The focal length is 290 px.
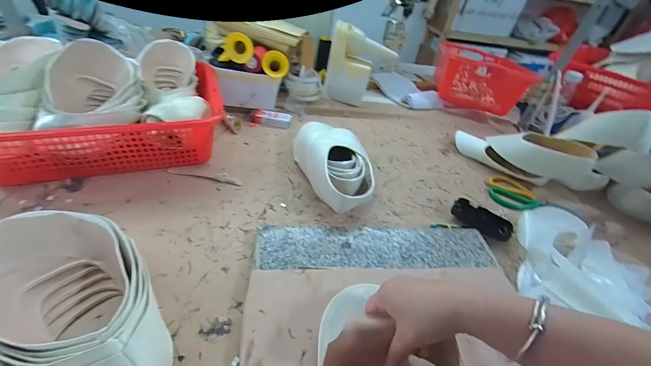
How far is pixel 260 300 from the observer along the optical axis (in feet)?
1.23

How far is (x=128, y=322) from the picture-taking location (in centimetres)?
29.4

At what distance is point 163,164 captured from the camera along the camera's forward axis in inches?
22.03

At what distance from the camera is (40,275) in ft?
1.13

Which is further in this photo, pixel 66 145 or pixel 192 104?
pixel 192 104

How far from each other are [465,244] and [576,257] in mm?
195

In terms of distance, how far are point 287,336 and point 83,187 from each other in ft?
1.48

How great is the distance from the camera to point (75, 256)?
1.222 feet

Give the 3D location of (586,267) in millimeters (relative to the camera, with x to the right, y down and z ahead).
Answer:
(441, 142, 489)

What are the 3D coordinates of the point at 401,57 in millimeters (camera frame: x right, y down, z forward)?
(585, -961, 2223)

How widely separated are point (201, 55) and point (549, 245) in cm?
82.8

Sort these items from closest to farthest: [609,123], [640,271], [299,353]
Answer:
[299,353]
[640,271]
[609,123]

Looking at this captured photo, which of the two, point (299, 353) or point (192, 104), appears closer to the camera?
point (299, 353)

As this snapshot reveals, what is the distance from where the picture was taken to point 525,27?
193.6 centimetres

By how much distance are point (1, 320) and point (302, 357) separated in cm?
32.2

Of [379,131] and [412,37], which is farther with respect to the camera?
[412,37]

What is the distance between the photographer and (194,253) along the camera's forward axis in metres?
0.44

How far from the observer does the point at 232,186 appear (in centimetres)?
56.5

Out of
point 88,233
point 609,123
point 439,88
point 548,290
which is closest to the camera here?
point 88,233

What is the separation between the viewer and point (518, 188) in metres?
0.66

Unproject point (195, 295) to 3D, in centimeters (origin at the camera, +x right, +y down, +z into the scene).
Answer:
(-17.6, 15.2, 39.1)

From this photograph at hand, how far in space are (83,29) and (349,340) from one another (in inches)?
40.67

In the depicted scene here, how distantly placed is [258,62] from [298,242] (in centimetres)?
47.1
